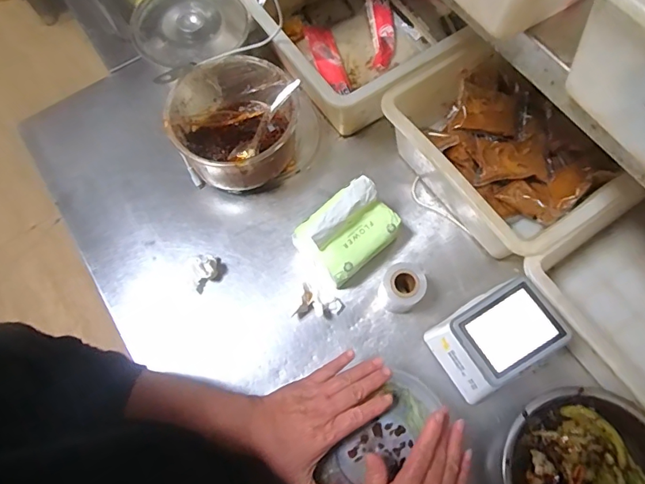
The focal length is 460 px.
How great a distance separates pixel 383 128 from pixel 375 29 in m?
0.180

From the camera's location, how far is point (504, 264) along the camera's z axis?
24.86 inches

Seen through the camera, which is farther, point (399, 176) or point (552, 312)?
point (399, 176)

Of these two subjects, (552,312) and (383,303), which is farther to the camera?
(383,303)

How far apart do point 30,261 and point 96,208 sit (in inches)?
41.83

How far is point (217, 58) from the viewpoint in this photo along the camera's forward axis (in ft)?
2.112

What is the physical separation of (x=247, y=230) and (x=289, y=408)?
0.906ft

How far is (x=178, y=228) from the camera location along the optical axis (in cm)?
65.4

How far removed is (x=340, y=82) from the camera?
70.9cm

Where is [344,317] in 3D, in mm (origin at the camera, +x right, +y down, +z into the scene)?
(29, 100, 607)

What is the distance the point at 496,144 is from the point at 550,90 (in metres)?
0.224

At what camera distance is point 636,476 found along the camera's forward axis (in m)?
0.499

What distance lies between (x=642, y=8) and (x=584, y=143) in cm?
36.6

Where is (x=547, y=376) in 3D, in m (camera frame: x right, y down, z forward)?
(0.288, 0.172, 0.587)

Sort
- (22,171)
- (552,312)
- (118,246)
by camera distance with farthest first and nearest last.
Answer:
(22,171)
(118,246)
(552,312)

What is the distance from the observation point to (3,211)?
1563 mm

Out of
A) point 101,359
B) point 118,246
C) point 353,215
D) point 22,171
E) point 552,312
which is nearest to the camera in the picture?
point 101,359

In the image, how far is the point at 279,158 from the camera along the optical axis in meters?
0.637

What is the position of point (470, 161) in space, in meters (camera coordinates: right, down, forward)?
(0.199, -0.109, 0.619)

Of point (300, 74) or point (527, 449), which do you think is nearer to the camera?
point (527, 449)

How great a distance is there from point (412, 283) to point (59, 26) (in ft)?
6.328

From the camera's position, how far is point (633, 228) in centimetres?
62.6

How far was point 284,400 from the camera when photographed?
474 millimetres
